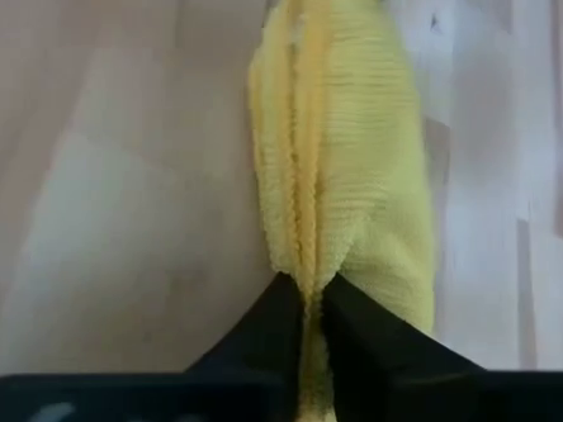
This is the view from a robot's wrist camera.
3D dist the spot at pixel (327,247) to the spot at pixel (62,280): 0.061 metres.
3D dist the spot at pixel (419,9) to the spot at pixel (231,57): 0.096 metres.
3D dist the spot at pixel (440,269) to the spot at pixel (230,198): 0.084 metres.
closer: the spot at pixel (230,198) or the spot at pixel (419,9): The spot at pixel (230,198).
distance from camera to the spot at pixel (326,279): 0.098 metres.
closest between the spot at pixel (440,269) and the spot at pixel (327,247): The spot at pixel (327,247).
